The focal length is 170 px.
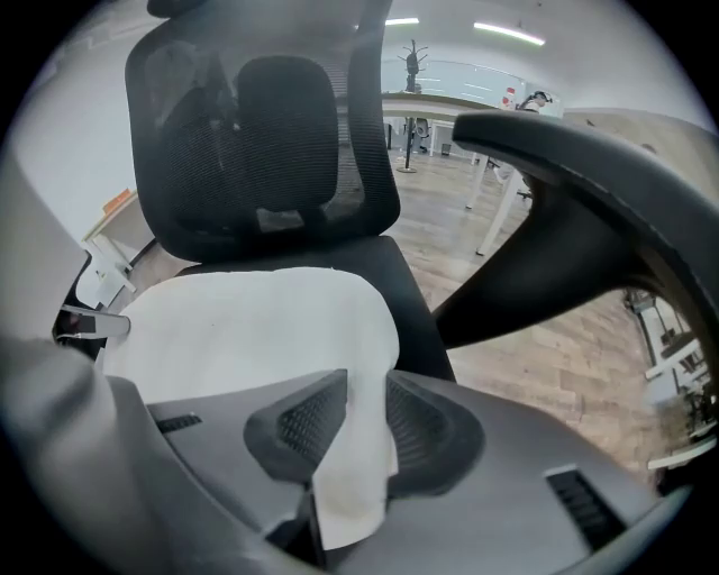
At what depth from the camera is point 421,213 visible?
1.235m

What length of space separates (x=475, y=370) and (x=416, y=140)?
4596mm

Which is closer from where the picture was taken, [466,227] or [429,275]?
[429,275]

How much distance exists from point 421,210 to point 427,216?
0.328 feet

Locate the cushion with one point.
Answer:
(248, 326)

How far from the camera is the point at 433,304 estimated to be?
728 millimetres

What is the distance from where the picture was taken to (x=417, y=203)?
4.435 feet

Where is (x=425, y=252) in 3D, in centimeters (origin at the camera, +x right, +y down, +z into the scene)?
(36.0, -20.9, 94.6)

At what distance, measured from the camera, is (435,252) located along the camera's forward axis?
0.940m

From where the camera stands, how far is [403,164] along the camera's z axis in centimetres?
225.5

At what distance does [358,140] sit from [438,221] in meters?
1.159

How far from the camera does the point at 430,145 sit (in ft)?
10.385

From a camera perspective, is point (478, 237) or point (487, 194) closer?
point (478, 237)

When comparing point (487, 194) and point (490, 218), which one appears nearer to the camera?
point (490, 218)

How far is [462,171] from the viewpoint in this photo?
217.8cm

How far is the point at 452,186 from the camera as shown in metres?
1.656

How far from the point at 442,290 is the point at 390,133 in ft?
14.634

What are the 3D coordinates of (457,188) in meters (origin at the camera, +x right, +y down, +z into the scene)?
(1.079, -1.146, 1.634)
